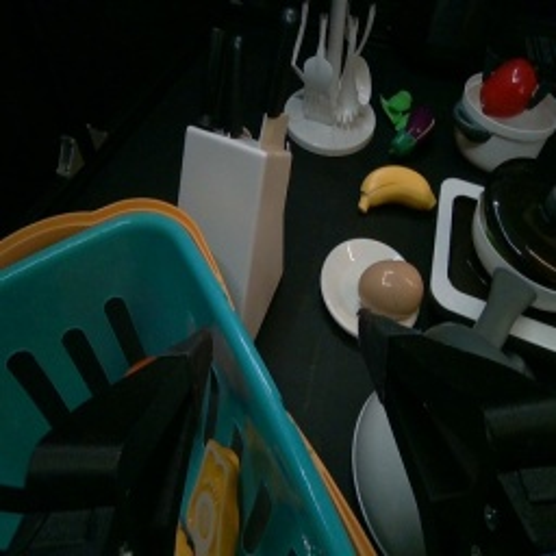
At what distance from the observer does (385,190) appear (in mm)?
410

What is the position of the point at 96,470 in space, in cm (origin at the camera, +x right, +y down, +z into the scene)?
(-3.7, 2.9, 6.9)

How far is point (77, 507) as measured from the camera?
0.07 metres

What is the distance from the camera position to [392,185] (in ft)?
1.34

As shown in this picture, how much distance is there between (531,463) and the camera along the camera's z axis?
71mm

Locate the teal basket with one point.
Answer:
(131, 307)

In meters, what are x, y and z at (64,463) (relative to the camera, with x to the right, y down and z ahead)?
(-0.044, 0.028, 0.070)

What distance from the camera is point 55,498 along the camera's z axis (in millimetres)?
68

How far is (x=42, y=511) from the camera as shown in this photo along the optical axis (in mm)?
68

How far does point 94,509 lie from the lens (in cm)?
6.9

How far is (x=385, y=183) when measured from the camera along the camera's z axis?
0.41m
